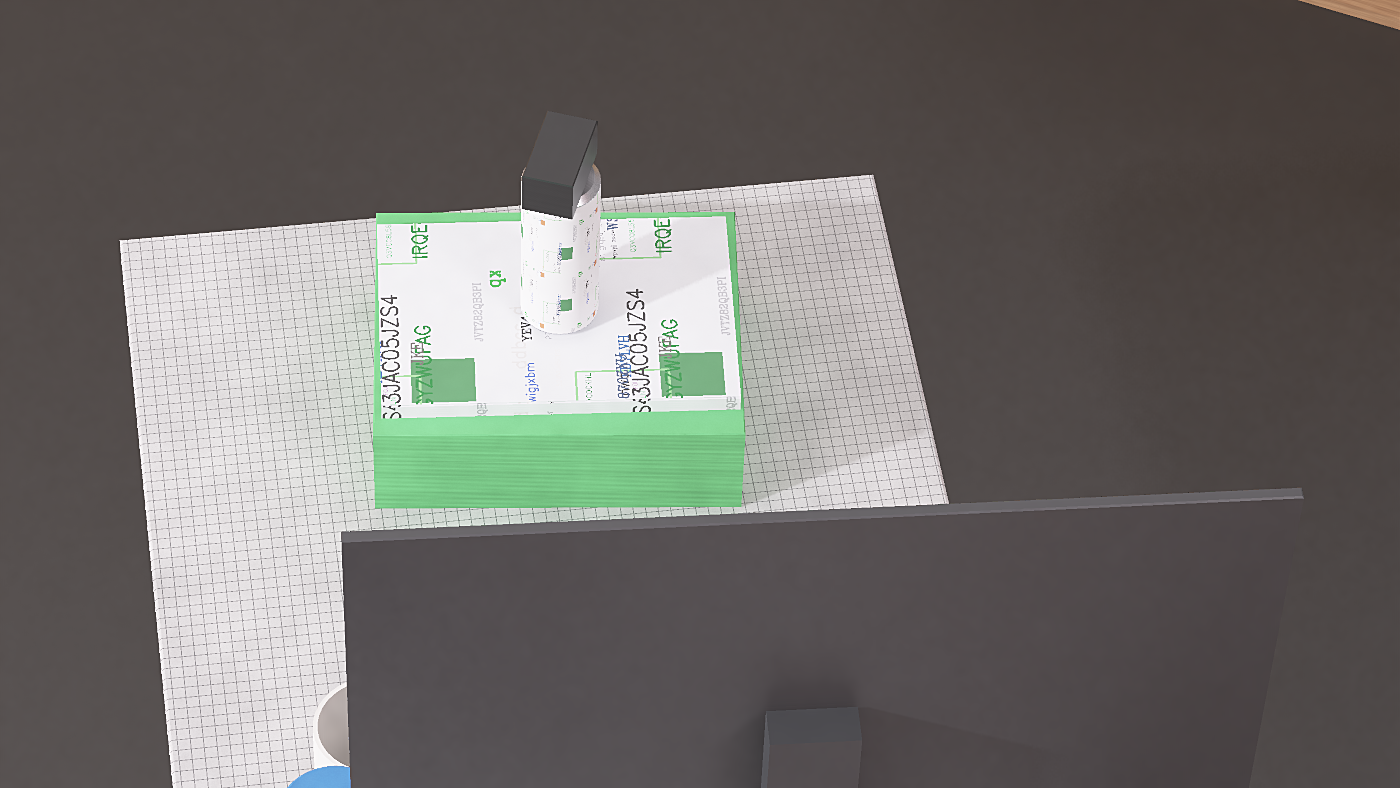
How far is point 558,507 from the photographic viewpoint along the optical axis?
346.6cm

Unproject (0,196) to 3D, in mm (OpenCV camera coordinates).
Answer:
(-638, -180, 4612)

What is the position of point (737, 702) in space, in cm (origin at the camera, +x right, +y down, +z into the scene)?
(2.2, 18.3, 300.3)

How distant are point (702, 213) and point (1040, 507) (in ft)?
2.325

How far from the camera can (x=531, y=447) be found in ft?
11.210

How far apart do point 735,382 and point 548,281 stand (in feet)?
0.475

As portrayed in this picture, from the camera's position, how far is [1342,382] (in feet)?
14.812

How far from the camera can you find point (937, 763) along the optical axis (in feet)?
10.062

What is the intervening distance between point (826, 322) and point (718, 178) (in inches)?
42.56

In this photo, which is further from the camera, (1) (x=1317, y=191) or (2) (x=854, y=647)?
(1) (x=1317, y=191)

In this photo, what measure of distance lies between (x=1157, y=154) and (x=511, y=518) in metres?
1.383

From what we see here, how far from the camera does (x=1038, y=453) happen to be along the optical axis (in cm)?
445.0

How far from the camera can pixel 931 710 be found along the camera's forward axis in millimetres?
3025

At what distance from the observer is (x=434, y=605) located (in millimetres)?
2908

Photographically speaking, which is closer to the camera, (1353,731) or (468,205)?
(1353,731)

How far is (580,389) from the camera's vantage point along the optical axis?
11.213 ft

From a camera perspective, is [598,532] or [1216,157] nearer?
[598,532]
